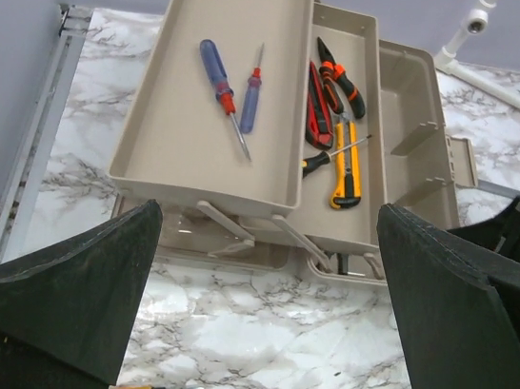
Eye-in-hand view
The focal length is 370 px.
Query: how much to nudge the hand left or right for the pliers seen at (331, 70)
[centimetres] A rough figure will do. Return JSON. Positive means right.
Result: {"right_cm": 7}
Query: Depth to the pliers seen at (331, 70), please. [centimetres] A rough figure will do. Return JSON.
Result: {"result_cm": 53}
